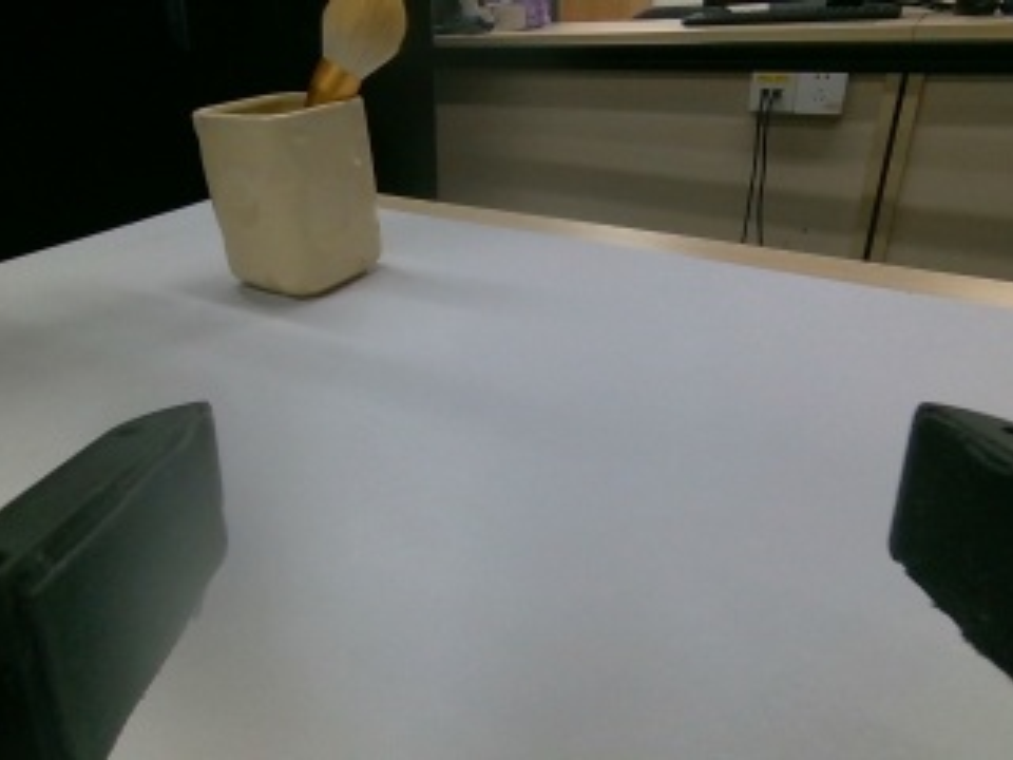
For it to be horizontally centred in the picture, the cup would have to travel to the right.
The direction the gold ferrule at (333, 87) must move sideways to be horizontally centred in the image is right.
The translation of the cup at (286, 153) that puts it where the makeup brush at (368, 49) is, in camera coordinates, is 43 mm to the right, 63 mm up and 11 mm forward.
